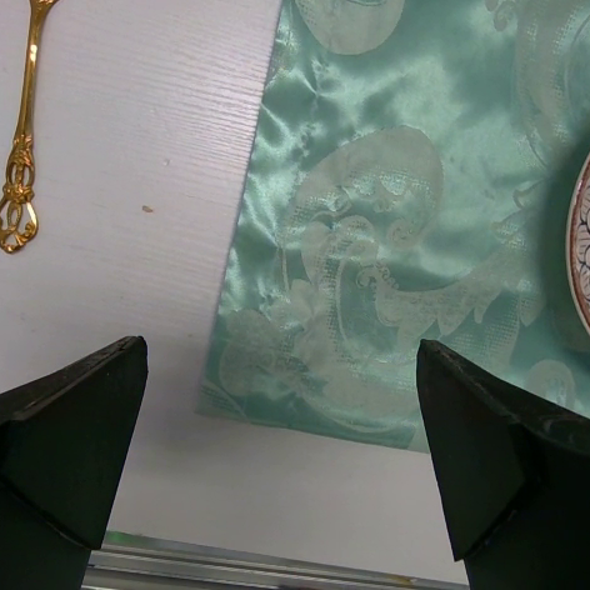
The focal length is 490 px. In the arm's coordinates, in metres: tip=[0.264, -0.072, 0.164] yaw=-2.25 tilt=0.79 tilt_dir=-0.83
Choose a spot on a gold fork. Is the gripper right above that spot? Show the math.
Gold fork: at (21, 140)
Spot straight below the gripper: (252, 294)
Offset right in the picture ≈ -0.128 m
Offset up in the picture ≈ 0.088 m
Picture right, in the arm's axes = (cos(yaw), sin(yaw)) = (cos(-2.25), sin(-2.25)) = (-0.628, -0.778)
Picture up, in the arm's axes = (-sin(yaw), cos(yaw)) = (0.778, -0.628)
Move = offset right × picture right + offset up × picture up = -0.128 × (-0.628, -0.778) + 0.088 × (0.778, -0.628) = (0.149, 0.044) m
Target = tip + move = (0.264, -0.072) + (0.149, 0.044) = (0.413, -0.028) m
Length of the move = √(0.149² + 0.044²) = 0.155 m
Lined up (within 0.02 m)? 0.155 ≥ 0.02, so no
